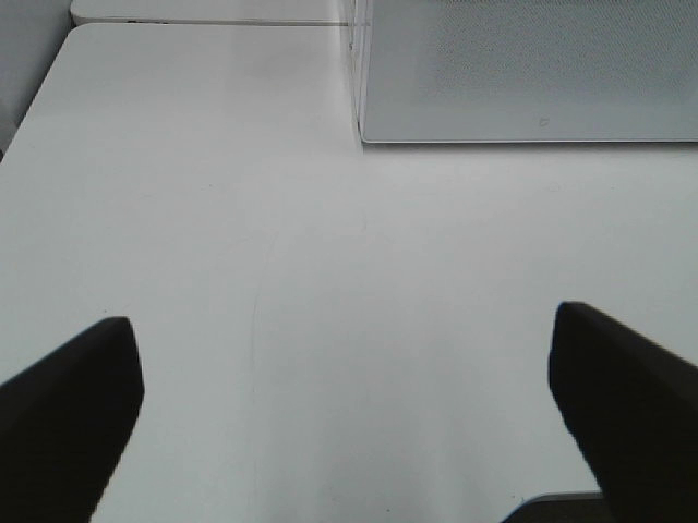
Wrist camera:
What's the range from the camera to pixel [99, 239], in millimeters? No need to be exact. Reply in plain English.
The depth of pixel [99, 239] is 455 mm.
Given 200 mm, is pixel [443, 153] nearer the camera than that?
no
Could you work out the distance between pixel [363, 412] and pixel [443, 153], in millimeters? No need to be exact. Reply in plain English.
The segment joining pixel [363, 412] and pixel [443, 153] has a length of 281 mm.
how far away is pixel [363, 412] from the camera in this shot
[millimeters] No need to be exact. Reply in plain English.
The camera is separated from pixel [363, 412] by 362 mm.
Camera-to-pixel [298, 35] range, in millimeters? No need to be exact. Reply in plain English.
Pixel [298, 35] sits 680 mm from the camera.
